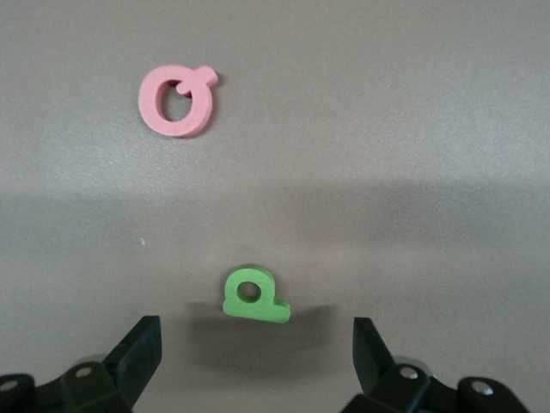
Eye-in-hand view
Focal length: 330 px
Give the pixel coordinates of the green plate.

Not visible.

Can you see the green letter?

Yep.

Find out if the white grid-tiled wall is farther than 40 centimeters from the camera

Not in this picture.

The spot at (315,273) and the spot at (125,328): distance? Roughly is fine.

10 centimeters.

